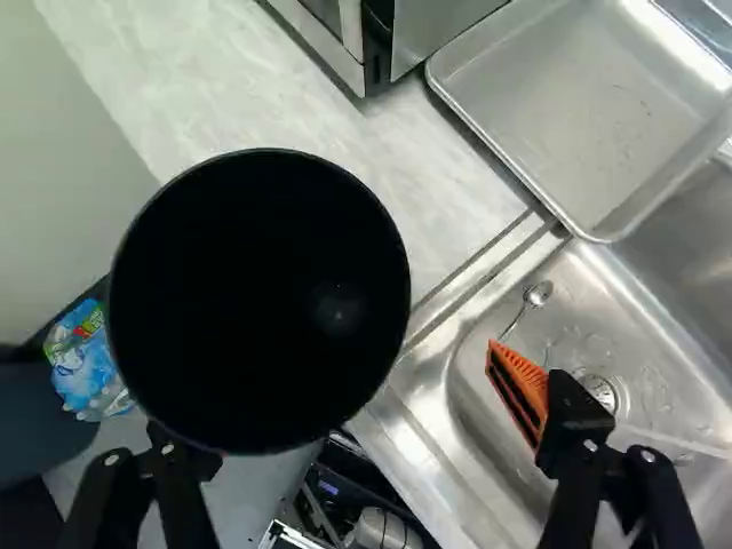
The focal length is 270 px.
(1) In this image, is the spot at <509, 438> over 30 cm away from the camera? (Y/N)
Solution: Y.
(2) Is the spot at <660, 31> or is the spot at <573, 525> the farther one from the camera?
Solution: The spot at <660, 31>.
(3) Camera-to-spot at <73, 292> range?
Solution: Around 105.2 cm.
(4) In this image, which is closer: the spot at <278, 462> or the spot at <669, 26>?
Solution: The spot at <669, 26>.
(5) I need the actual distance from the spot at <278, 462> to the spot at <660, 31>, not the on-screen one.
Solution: Around 136.1 cm.
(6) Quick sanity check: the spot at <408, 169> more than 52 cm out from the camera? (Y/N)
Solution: N.
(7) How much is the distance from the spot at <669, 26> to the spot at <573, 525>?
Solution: Around 50.4 cm.
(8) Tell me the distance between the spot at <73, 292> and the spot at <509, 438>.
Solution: Around 155.4 cm.
